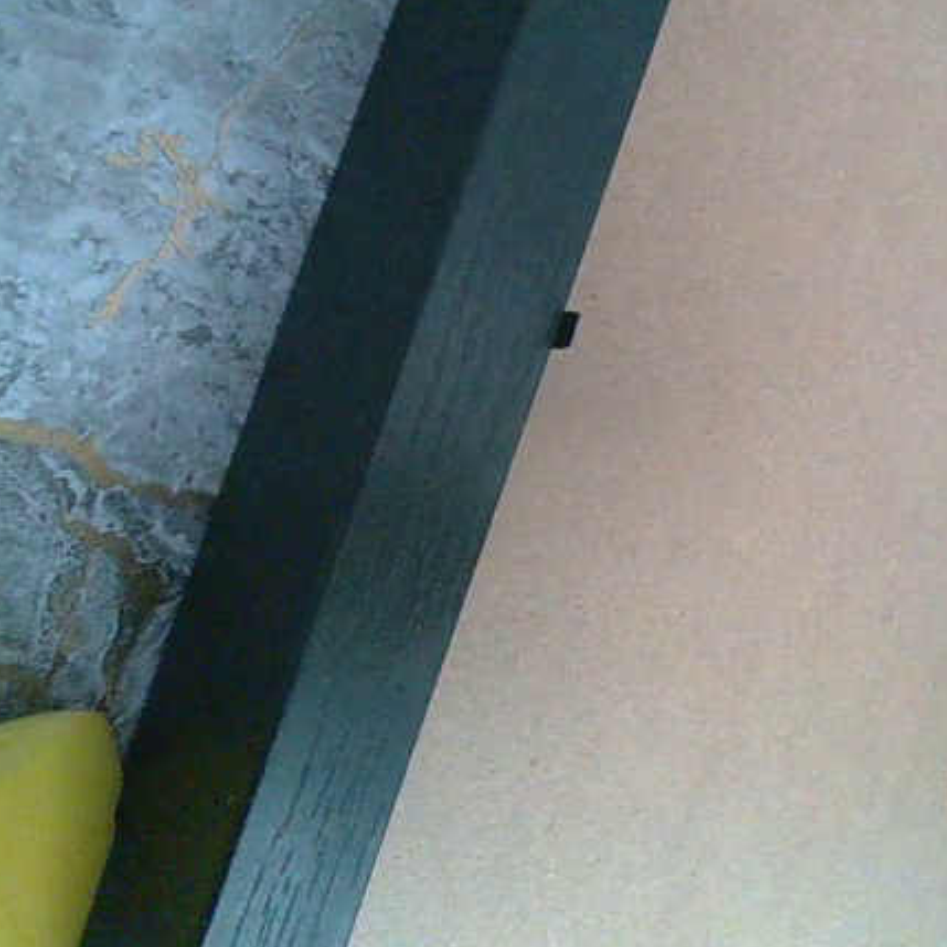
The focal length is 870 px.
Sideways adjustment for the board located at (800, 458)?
Maybe 5.6cm to the right.

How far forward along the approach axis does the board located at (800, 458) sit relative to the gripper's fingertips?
9.6cm more.

